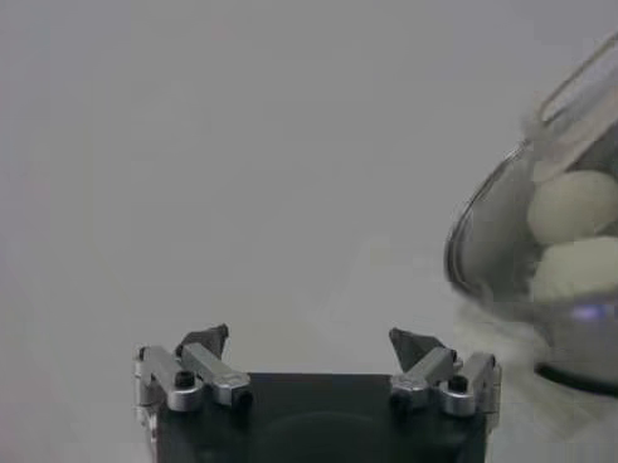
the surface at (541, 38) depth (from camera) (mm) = 576
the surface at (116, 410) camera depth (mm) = 626
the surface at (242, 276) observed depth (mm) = 611
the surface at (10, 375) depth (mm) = 613
